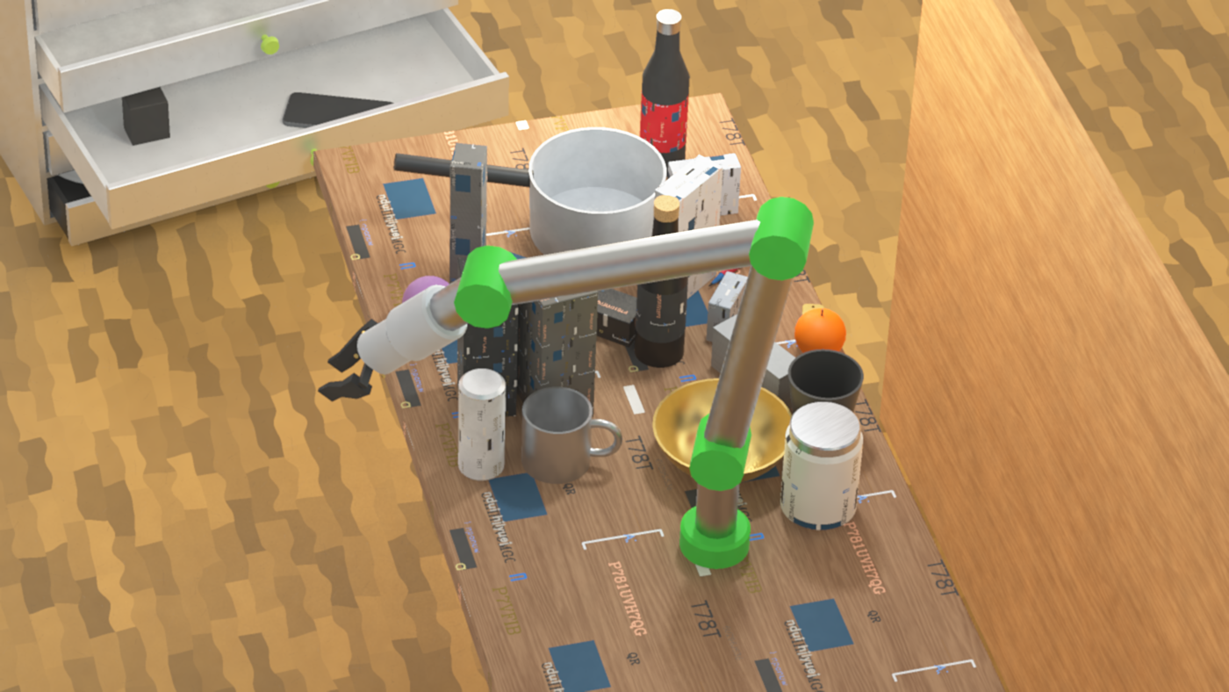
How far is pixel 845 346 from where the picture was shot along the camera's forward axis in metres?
5.571

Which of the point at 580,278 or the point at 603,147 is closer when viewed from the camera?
the point at 580,278

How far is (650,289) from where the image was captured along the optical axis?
14.681 ft

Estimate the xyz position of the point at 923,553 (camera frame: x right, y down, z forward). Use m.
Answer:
(0.353, 0.237, 4.325)

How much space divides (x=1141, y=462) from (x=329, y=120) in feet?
5.402

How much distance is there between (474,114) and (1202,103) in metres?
1.219

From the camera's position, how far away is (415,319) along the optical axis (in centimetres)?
410.6

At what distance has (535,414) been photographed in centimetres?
441.4

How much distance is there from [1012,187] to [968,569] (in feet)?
2.145

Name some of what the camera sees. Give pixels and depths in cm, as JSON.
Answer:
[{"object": "mug", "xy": [561, 436], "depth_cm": 434.4}, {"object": "can", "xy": [481, 424], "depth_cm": 432.9}]

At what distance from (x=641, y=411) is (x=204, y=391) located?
1.147 metres

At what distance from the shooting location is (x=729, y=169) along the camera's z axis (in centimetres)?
472.4

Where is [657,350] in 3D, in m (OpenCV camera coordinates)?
(0.051, 0.006, 4.533)

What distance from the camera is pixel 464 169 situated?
178.04 inches

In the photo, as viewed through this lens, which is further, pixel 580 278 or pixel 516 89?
pixel 516 89

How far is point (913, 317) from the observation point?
17.128 ft

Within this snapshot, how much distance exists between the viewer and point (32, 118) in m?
5.598
